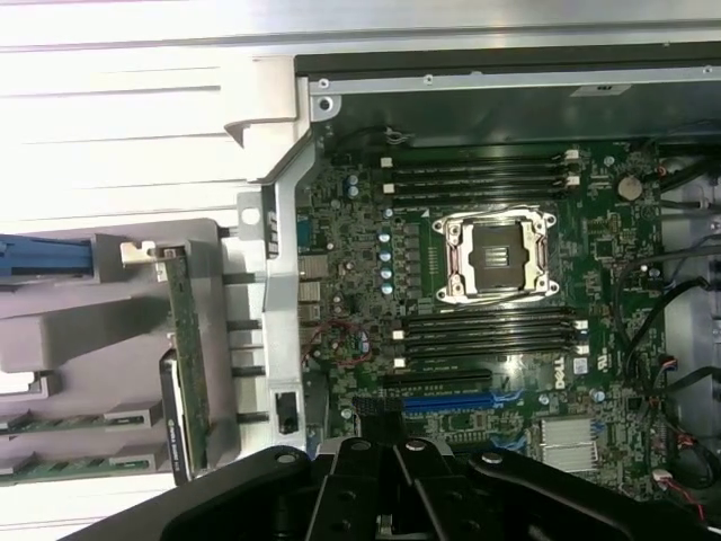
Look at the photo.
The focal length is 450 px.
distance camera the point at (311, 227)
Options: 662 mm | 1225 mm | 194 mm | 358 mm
358 mm
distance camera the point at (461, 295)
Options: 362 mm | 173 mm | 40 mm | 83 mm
362 mm
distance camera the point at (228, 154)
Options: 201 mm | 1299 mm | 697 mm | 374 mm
374 mm
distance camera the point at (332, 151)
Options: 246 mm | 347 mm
347 mm
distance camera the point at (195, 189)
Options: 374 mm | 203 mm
374 mm
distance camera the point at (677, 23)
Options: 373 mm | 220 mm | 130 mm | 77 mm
373 mm
